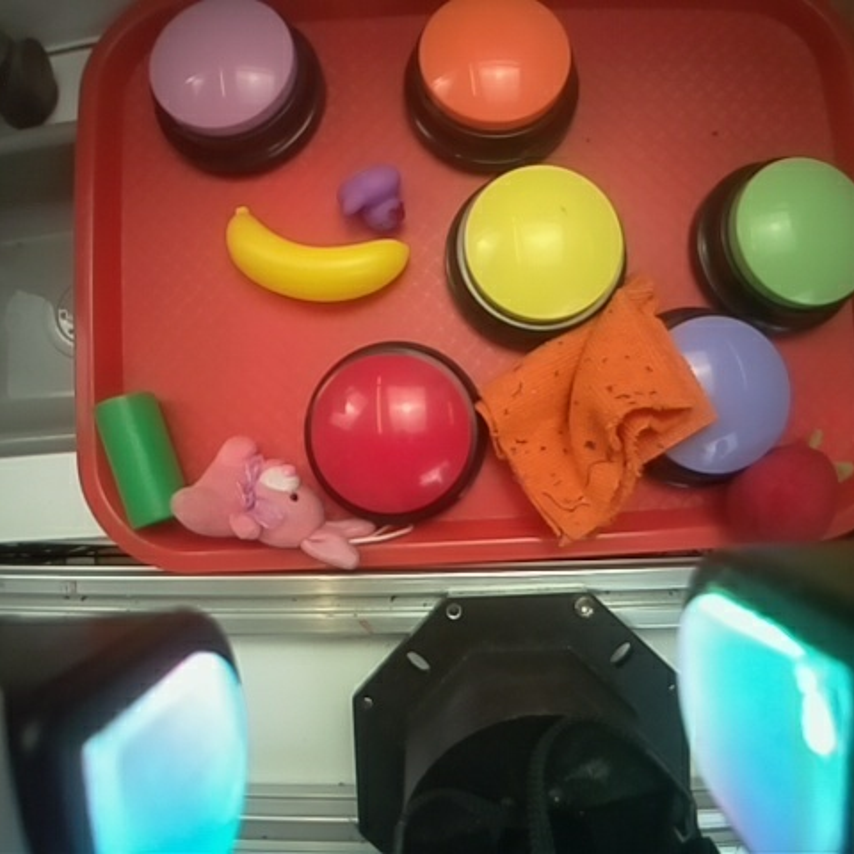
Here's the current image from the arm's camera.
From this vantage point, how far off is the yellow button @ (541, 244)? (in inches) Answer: 10.4in
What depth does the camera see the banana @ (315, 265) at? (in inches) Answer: 10.7in
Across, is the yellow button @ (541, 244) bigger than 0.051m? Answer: Yes
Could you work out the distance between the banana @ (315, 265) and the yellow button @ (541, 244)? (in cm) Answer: 10.5cm
